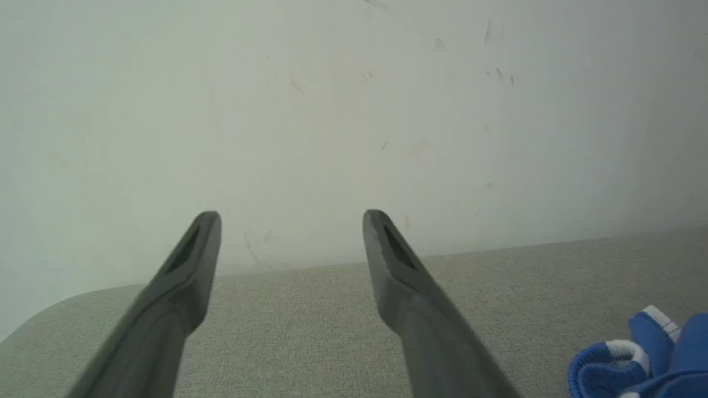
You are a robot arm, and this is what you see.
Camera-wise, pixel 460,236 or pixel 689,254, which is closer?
pixel 689,254
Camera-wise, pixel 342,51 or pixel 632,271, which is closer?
pixel 632,271
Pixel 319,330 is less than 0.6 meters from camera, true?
yes
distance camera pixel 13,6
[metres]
0.398 meters
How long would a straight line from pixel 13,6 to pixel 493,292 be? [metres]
0.686 meters
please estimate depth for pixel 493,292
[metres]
0.379 meters
